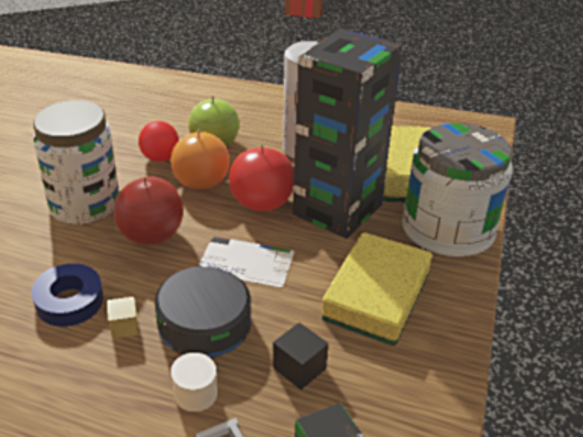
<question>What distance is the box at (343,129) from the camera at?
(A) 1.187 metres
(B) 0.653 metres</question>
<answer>(B) 0.653 metres</answer>
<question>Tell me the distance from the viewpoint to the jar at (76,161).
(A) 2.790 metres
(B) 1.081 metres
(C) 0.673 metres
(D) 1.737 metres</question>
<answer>(C) 0.673 metres</answer>
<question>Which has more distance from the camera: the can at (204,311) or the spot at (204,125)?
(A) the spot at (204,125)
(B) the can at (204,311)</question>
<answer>(A) the spot at (204,125)</answer>
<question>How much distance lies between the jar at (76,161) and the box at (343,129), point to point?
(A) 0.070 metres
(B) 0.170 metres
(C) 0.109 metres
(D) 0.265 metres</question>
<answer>(D) 0.265 metres</answer>
